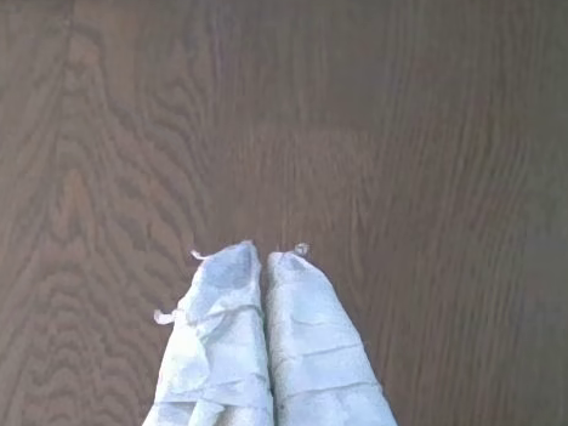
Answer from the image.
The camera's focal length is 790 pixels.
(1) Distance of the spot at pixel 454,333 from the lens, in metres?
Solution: Around 0.686 m.
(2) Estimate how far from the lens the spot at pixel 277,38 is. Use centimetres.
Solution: Around 72.1 cm.
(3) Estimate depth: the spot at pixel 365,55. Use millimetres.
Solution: Around 726 mm.
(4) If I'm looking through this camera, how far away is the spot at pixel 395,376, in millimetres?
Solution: Around 672 mm.
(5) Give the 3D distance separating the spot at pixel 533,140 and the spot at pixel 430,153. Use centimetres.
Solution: Around 8.9 cm.
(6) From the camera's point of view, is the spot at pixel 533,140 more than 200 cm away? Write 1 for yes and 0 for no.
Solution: 0
